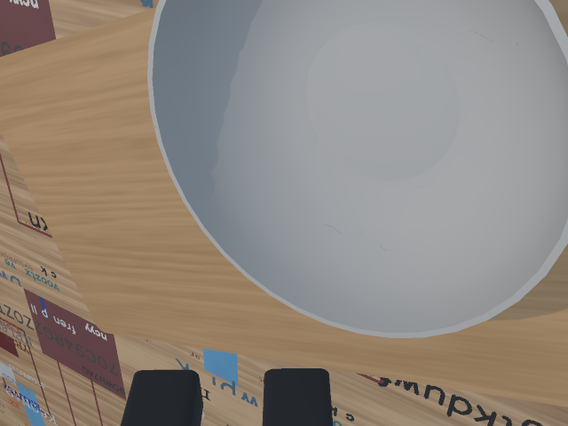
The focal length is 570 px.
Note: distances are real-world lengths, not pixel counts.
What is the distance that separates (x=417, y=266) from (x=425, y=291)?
14mm

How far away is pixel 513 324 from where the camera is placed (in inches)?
11.42

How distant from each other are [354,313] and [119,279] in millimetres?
250

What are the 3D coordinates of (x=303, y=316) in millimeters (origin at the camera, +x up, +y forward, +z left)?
(-67, 369, -13)

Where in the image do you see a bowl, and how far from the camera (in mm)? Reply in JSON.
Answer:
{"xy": [375, 150], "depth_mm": 279}

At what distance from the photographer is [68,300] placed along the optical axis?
0.524 meters

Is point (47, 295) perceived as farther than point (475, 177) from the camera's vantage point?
Yes

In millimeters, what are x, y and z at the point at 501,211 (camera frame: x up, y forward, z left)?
(1, 242, -93)

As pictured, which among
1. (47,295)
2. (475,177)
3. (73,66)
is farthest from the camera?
(47,295)

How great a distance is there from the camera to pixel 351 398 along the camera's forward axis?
1.260ft

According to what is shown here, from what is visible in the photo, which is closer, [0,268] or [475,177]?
[475,177]

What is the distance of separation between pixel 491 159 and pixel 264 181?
4.60 inches

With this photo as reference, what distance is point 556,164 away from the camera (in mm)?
209

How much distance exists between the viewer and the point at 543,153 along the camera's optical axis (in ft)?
0.713

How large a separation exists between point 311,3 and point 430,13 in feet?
0.178

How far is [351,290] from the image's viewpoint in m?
0.285

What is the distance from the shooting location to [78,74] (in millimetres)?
371

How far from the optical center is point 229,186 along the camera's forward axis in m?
0.301
